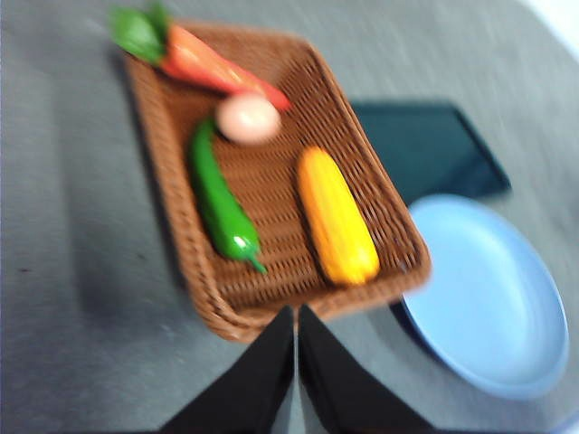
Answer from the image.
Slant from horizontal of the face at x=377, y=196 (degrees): 57
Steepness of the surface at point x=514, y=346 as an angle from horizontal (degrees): 3
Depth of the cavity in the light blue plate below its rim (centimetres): 1.9
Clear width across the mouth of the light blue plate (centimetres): 18.7
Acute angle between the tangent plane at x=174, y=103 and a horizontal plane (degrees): 11
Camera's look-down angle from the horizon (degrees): 52
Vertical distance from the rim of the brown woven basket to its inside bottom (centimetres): 5.6
